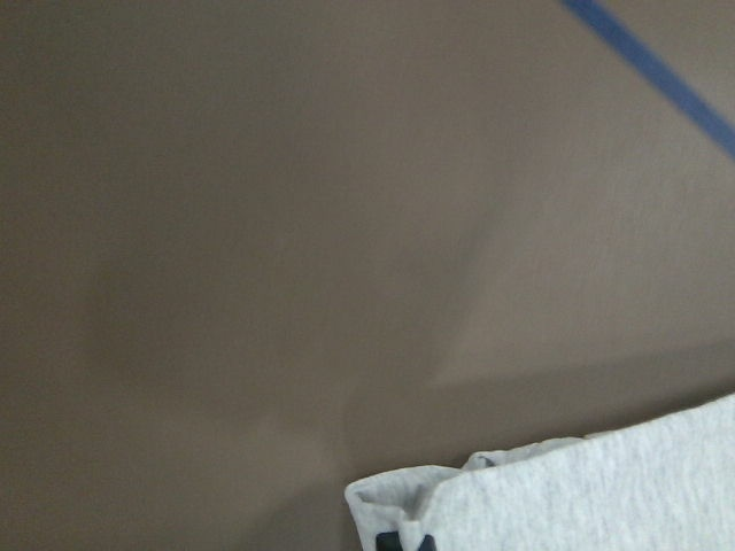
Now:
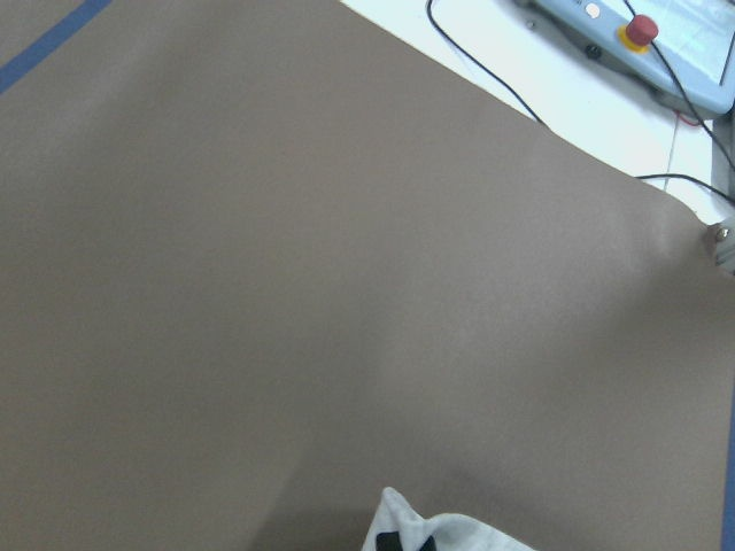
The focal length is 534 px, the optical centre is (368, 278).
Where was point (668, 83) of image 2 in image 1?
out of view
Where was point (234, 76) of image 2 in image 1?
out of view
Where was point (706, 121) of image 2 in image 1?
out of view
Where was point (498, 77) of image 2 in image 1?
out of view
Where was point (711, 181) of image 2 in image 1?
out of view
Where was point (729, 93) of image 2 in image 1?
out of view
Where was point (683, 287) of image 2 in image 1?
out of view
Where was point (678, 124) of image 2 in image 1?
out of view
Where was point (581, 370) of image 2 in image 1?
out of view
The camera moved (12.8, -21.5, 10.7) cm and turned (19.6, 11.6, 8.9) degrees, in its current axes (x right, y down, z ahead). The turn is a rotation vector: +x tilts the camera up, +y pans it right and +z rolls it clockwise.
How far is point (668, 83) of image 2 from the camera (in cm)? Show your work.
Match in image 1: out of view, so can't triangulate
Estimated depth ≈ 52.8 cm
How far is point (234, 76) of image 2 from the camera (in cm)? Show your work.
Match in image 1: out of view, so can't triangulate
Estimated depth ≈ 27.7 cm
